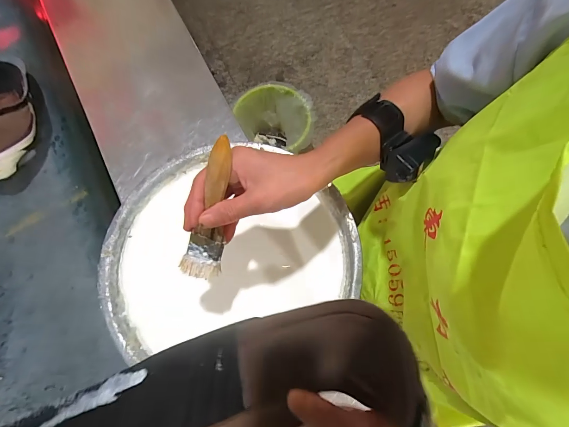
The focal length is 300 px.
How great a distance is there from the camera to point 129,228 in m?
0.413

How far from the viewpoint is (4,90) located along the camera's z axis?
0.582 metres

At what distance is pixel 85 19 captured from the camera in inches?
30.93

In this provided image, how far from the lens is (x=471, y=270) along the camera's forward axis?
0.190 meters

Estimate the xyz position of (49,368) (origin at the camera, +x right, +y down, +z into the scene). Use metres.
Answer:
(-0.359, 0.236, 0.460)

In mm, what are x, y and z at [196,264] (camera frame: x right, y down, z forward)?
(-88, 51, 302)

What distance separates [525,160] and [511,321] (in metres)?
0.098

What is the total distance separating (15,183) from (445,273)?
68.3 centimetres

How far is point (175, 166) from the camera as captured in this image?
42.9cm

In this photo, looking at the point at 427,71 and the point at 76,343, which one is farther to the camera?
the point at 76,343

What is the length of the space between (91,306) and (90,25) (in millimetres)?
748

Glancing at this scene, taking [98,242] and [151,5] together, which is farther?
[151,5]

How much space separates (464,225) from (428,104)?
0.597 feet

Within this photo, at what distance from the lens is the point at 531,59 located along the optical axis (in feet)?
0.706

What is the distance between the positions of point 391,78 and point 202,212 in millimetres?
1327

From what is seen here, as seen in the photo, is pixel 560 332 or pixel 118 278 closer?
pixel 560 332

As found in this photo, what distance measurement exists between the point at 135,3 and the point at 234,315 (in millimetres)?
831

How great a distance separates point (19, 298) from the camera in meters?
0.490

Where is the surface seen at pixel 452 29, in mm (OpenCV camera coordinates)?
(766, -836, 1376)

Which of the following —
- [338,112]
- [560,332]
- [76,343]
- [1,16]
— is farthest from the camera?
[338,112]

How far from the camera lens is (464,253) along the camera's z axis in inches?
7.83

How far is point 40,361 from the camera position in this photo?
46.3 cm

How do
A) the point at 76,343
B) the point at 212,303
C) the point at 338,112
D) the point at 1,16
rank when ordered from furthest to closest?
the point at 338,112, the point at 1,16, the point at 76,343, the point at 212,303
